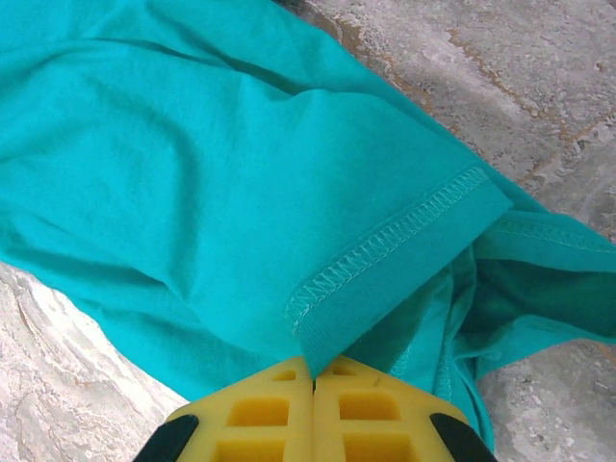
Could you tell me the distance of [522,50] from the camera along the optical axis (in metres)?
0.166

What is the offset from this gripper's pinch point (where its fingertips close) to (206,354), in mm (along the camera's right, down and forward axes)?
(-51, 24, 88)

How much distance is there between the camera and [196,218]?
0.168 metres

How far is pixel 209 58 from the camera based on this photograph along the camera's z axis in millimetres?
182

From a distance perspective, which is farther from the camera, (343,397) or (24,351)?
(24,351)

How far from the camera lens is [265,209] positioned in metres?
0.147

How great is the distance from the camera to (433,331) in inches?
5.18

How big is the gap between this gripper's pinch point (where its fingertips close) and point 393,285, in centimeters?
3.0

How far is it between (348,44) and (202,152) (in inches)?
3.61

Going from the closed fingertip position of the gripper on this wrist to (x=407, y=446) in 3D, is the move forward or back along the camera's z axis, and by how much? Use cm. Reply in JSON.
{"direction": "back", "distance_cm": 3.4}

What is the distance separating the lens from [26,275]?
0.777 feet

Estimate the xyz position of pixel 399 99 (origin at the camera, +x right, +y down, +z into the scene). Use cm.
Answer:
(3.9, -5.7, 16.3)

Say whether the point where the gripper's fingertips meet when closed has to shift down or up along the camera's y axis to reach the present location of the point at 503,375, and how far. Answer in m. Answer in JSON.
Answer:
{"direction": "down", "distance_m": 0.026}

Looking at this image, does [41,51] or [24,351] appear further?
[24,351]

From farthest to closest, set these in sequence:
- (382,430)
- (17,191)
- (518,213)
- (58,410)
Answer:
1. (58,410)
2. (17,191)
3. (518,213)
4. (382,430)

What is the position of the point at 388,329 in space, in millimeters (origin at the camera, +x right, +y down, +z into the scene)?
(26, 32, 122)

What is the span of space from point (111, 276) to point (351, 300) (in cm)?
15.2

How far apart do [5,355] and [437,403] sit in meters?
0.280

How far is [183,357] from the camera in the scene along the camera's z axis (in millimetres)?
182

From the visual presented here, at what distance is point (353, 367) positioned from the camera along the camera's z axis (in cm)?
8.2

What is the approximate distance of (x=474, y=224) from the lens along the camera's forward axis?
0.107 metres

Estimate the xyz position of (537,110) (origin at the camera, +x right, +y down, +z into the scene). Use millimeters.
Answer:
(99, -53, 162)

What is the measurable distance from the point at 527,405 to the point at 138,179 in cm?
19.8

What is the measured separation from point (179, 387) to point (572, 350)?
0.175 m

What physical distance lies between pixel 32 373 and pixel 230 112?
0.205 meters

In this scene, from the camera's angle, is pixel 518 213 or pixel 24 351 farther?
pixel 24 351

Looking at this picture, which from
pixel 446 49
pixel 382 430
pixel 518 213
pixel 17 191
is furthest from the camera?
pixel 17 191
